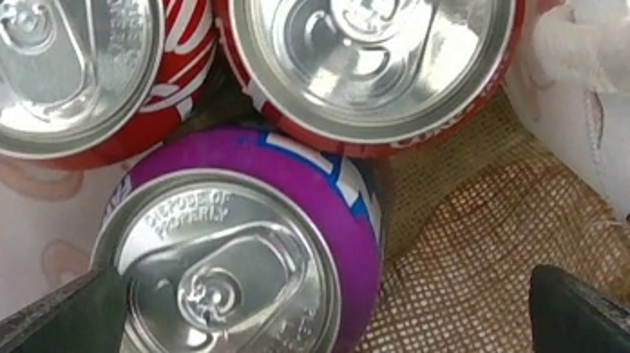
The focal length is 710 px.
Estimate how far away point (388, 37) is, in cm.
13.3
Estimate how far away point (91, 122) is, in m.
0.142
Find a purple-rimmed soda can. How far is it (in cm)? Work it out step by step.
Location: (239, 238)
Opposite edges: (118, 270), (381, 270)
Size in the image = 381 - 118 = 263 px
Actual size: about 5.5 cm
Distance from the camera = focal length * actual size / size in the image = 710 * 5.5 / 263 = 14.8 cm
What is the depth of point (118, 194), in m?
0.148
